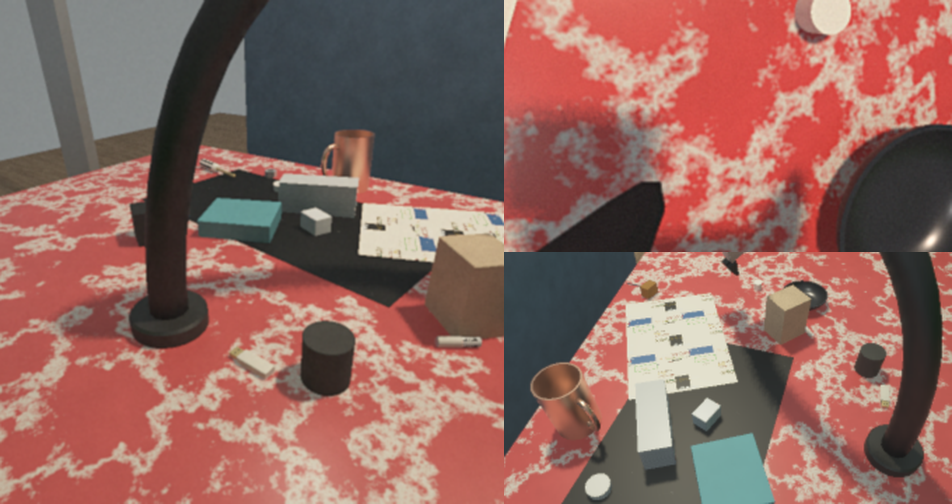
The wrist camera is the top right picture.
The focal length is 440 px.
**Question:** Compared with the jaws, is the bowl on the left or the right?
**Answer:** right

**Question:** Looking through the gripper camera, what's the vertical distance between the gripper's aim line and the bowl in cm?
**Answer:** down by 10.9

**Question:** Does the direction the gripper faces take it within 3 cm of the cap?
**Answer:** Yes.

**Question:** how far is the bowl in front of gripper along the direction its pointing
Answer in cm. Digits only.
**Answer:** 12.8

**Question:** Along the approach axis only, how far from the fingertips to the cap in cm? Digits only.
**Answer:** 11.2

